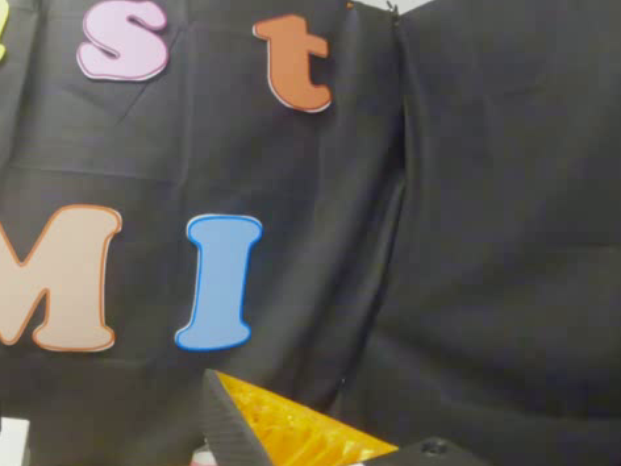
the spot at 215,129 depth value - 83.7 centimetres
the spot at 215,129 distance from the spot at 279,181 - 18.7 centimetres
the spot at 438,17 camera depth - 97.4 centimetres
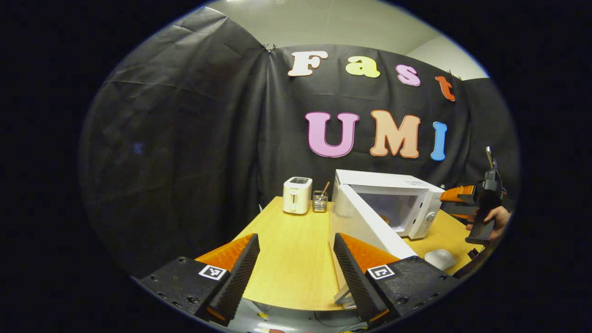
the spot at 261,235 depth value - 46.6 centimetres
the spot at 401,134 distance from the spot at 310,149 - 56.1 centimetres
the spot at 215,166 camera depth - 59.1 centimetres
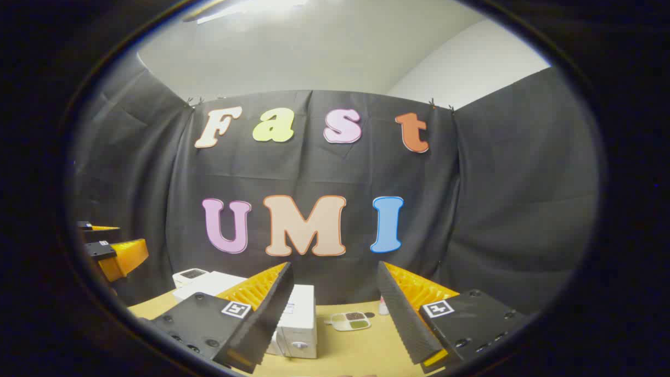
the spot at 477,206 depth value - 68.0 centimetres
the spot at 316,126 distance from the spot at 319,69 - 151.5 centimetres
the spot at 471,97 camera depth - 76.2 centimetres
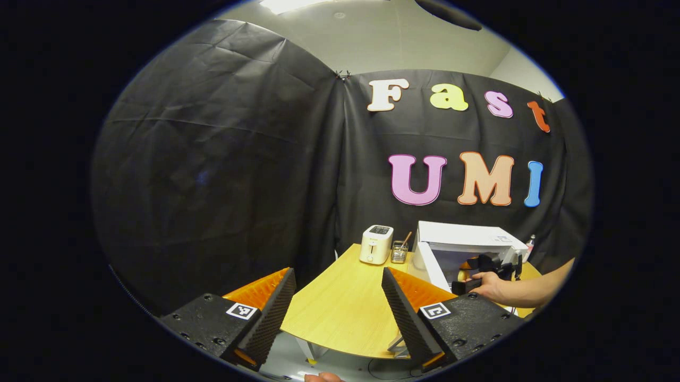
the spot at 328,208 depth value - 91.7 centimetres
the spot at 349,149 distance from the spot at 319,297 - 84.9 centimetres
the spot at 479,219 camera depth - 64.6 centimetres
